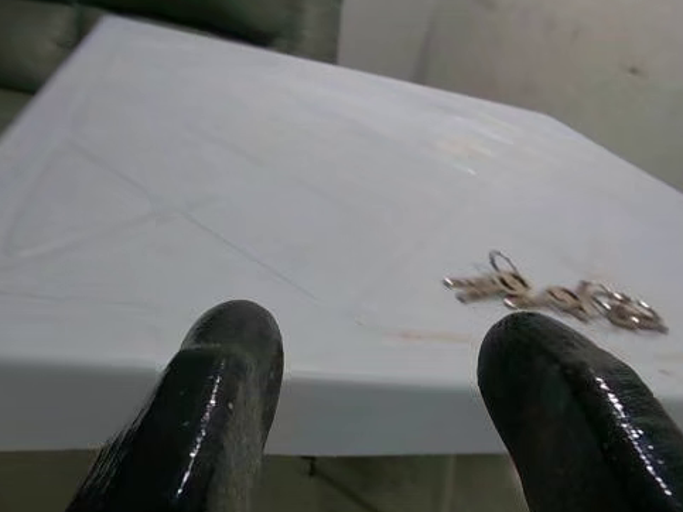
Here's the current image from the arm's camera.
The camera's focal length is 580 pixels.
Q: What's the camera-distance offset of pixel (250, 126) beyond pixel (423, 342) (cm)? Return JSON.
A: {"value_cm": 24.9}
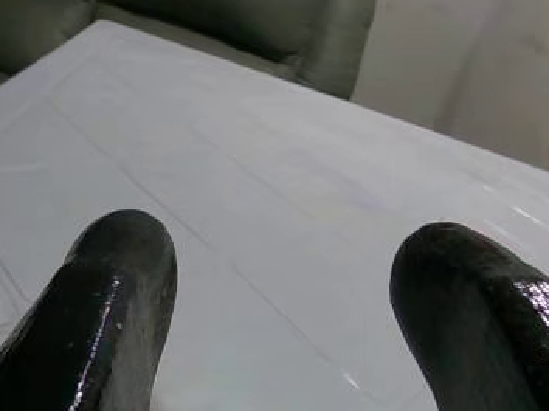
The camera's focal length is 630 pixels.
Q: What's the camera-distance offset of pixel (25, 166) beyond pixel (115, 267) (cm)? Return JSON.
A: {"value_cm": 26.2}
